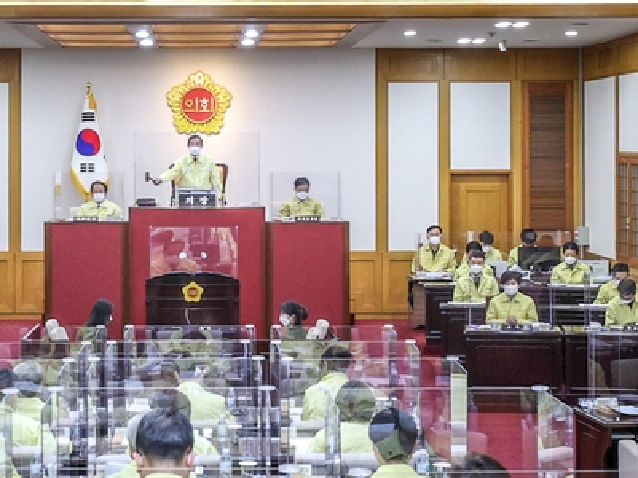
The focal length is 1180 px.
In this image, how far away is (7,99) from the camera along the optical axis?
14841 mm

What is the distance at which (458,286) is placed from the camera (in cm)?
1127

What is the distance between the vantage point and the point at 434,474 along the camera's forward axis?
3823mm

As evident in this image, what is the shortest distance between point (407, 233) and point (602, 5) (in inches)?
179

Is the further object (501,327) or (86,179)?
(86,179)

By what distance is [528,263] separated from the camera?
14105 mm

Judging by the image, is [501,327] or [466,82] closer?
[501,327]

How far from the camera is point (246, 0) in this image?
11.4 m

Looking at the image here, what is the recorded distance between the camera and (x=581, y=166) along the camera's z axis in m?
15.7

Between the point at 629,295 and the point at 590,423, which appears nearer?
the point at 590,423

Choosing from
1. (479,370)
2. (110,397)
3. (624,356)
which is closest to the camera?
(110,397)

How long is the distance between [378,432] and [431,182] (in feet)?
34.9

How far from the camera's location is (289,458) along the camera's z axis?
5780 millimetres

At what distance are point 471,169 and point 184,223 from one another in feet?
16.9

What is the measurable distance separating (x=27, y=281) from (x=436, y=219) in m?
5.35

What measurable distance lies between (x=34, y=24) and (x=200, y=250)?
290cm

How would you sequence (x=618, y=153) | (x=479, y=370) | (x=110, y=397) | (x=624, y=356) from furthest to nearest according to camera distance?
(x=618, y=153), (x=479, y=370), (x=624, y=356), (x=110, y=397)

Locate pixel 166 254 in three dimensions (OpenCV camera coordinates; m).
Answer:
(-1.52, 0.15, 11.66)

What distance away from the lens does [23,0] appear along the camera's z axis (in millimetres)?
11208

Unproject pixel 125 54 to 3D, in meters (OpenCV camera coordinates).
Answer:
(-2.50, -2.38, 14.95)

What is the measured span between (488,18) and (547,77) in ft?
12.6

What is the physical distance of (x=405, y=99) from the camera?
15.4m

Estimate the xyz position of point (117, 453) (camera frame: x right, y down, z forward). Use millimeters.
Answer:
(-993, 1055, 5745)
